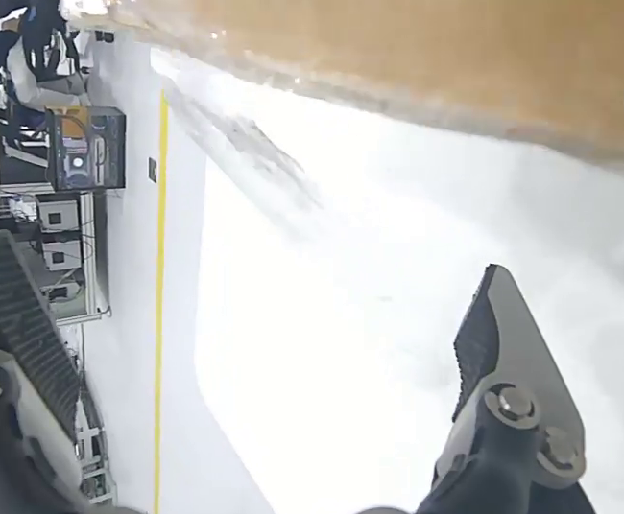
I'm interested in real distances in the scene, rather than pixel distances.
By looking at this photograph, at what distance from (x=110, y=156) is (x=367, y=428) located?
9.162ft

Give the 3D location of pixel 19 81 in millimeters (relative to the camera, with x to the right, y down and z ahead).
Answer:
(-2054, -1240, 2961)

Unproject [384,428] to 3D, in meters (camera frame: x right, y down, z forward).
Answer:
(0.046, 0.110, 0.303)

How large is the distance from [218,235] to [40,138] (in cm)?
288.9

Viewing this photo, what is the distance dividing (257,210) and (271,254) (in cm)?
4.1

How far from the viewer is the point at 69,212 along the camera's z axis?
10.292ft

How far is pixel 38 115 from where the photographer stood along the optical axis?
3.107 metres

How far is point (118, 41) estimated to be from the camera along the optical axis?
254.7 cm

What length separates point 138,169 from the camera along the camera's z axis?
2.530m

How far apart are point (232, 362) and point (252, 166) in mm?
203

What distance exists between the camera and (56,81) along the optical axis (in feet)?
10.815

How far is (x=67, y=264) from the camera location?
326.6 cm

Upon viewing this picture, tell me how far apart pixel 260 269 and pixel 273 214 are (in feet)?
0.177

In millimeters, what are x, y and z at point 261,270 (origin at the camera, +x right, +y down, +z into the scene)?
(-43, 12, 395)

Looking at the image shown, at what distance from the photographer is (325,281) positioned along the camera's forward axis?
33.1cm

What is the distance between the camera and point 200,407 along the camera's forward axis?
225.0 cm

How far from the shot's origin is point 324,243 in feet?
1.078

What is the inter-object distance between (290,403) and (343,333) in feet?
0.332
